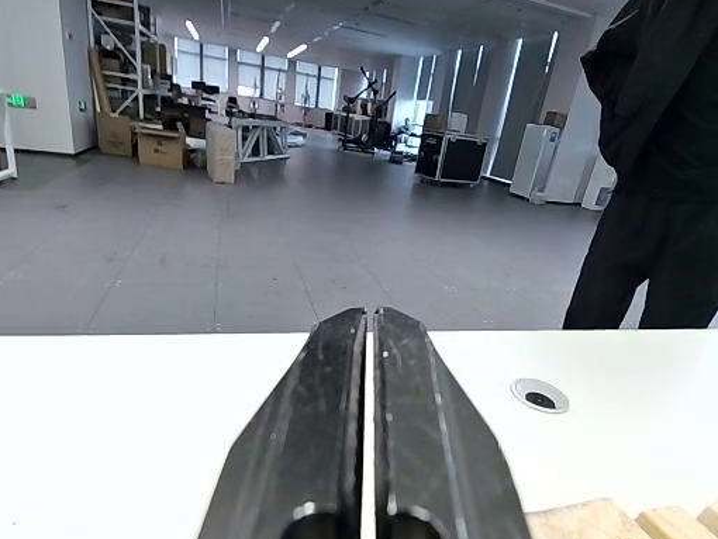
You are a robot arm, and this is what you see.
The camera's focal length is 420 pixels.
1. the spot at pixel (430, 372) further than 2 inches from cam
yes
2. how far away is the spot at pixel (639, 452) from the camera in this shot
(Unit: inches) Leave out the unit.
14.4
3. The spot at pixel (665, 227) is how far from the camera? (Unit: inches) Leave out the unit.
42.7
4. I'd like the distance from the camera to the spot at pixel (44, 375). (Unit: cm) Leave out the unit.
36.8
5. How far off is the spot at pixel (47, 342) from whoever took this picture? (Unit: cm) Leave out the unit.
41.1
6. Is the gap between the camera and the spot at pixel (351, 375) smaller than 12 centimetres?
yes
